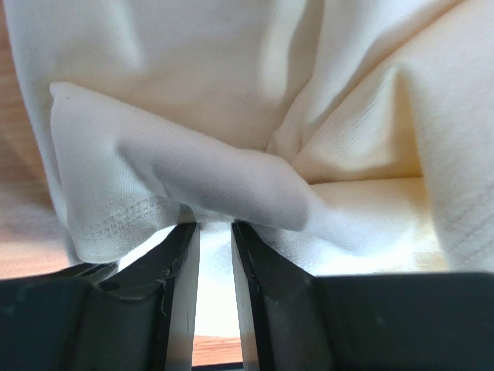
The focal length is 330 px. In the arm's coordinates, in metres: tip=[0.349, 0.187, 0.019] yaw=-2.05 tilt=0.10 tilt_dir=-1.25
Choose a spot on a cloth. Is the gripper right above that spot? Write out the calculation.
Cloth: at (333, 120)
Where the gripper would land: (217, 222)
Offset right in the picture ≈ 0.036 m
Offset up in the picture ≈ 0.059 m
Picture right, in the arm's axes = (cos(yaw), sin(yaw)) = (cos(-2.05), sin(-2.05)) = (-0.461, -0.887)
Picture up, in the arm's axes = (-sin(yaw), cos(yaw)) = (0.887, -0.461)
Move = offset right × picture right + offset up × picture up = 0.036 × (-0.461, -0.887) + 0.059 × (0.887, -0.461) = (0.036, -0.059) m
Goal = tip + move = (0.349, 0.187) + (0.036, -0.059) = (0.385, 0.128) m
Length of the move = √(0.036² + (-0.059)²) = 0.069 m
Lined up (within 0.02 m)? 0.069 ≥ 0.02, so no
